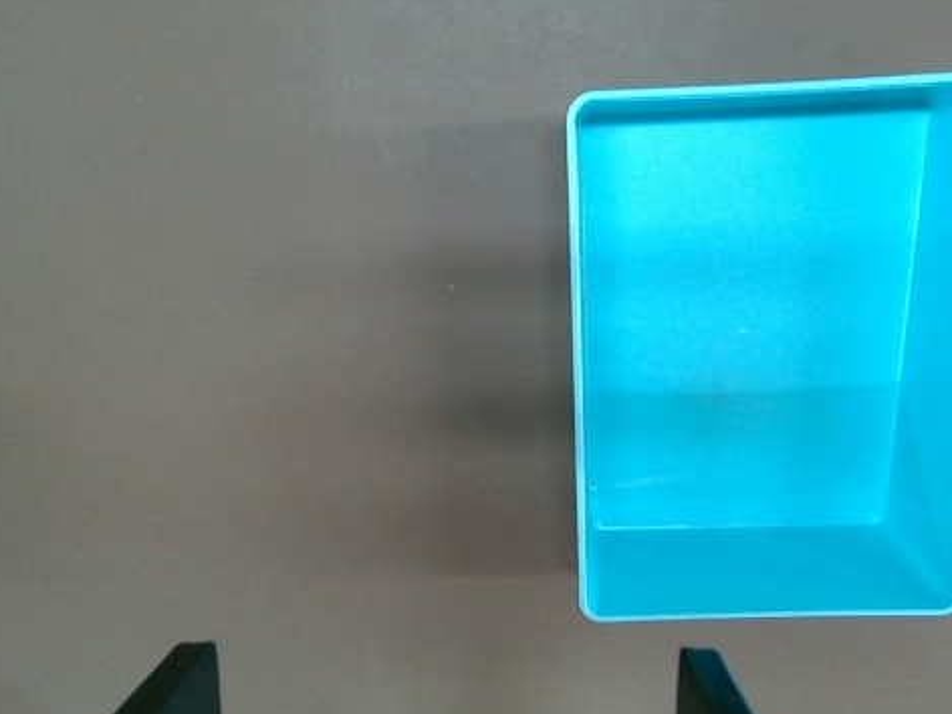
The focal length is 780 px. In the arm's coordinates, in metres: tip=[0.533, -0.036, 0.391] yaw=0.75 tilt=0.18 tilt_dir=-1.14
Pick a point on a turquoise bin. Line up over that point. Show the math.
Turquoise bin: pixel (795, 251)
Going straight down, the gripper lands at: (518, 307)
Offset right in the picture ≈ 0.186 m
Offset up in the picture ≈ 0.038 m
Picture right, in the arm's axes = (cos(yaw), sin(yaw)) = (cos(0.75), sin(0.75)) = (0.732, 0.682)
Picture up, in the arm's axes = (-sin(yaw), cos(yaw)) = (-0.682, 0.732)
Move = offset right · picture right + offset up · picture up = 0.186 · (0.732, 0.682) + 0.038 · (-0.682, 0.732) = (0.110, 0.155) m
New position = tip + move = (0.533, -0.036) + (0.110, 0.155) = (0.643, 0.119) m
Distance to move = √(0.110² + 0.155²) = 0.190 m
Lined up to begin with (within 0.02 m)? 0.190 ≥ 0.02, so no
